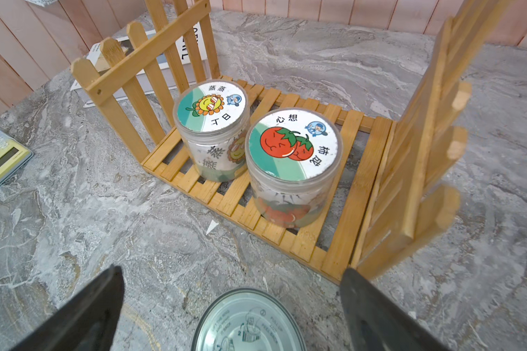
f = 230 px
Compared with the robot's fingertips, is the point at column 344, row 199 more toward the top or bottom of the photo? Top.
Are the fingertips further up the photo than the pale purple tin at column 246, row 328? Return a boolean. True.
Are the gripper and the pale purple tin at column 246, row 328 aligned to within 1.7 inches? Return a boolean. False
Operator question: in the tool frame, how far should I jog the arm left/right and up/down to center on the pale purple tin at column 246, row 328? Right by 0.4 inches and down by 3.3 inches.
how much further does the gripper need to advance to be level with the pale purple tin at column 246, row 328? 1.1 inches.
